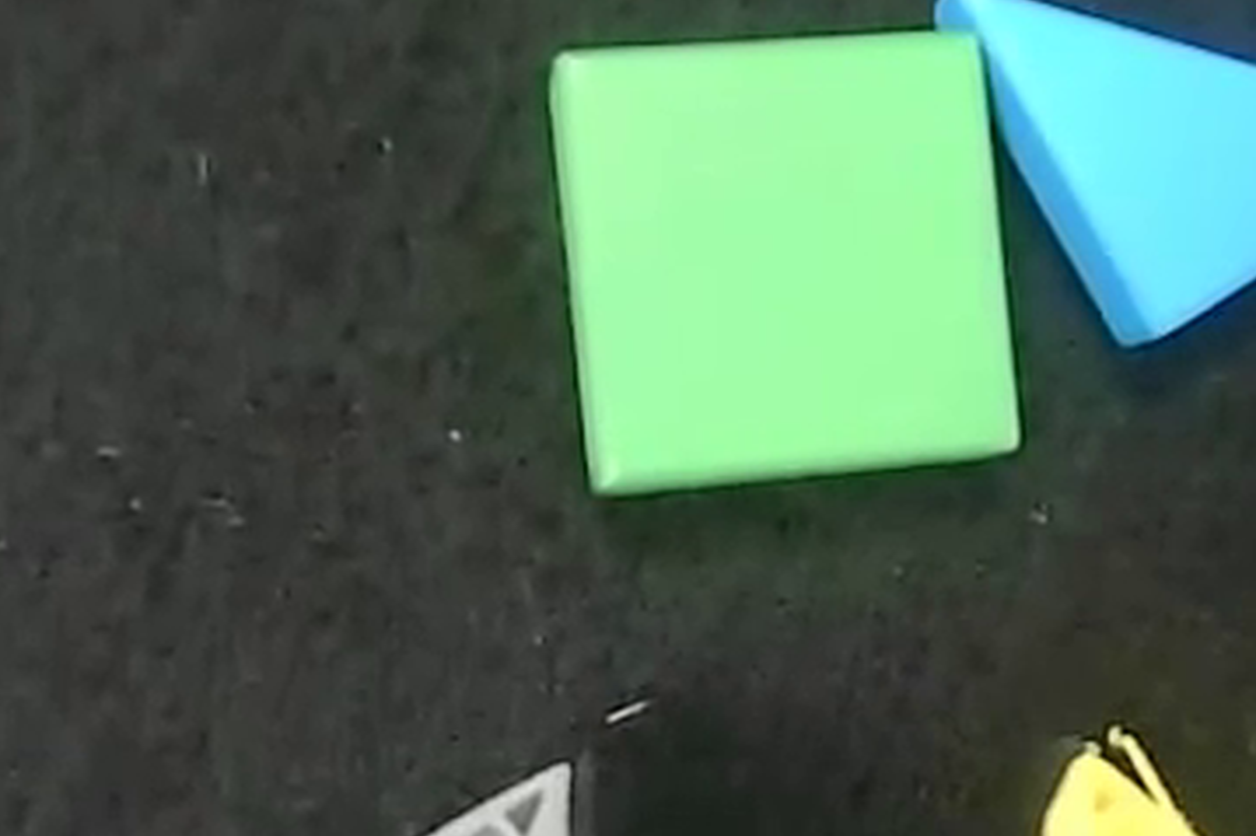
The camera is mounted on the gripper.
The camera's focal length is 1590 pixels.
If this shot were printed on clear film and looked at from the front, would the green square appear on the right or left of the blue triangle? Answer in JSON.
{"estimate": "left"}
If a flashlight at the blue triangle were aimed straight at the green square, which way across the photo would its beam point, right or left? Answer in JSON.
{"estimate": "left"}
